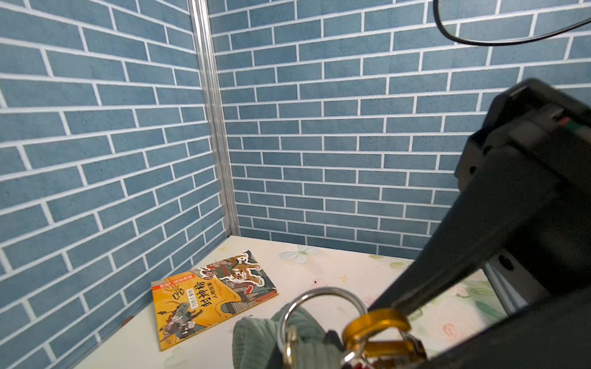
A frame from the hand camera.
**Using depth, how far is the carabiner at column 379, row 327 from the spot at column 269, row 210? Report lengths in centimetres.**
71.0 cm.

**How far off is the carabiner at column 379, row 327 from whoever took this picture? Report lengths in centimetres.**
8.1 cm.

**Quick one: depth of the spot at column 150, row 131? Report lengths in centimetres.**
56.9 cm.

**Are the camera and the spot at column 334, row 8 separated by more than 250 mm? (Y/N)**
Y.

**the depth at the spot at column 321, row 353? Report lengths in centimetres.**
7.9 cm.

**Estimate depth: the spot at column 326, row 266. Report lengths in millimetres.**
616 mm.

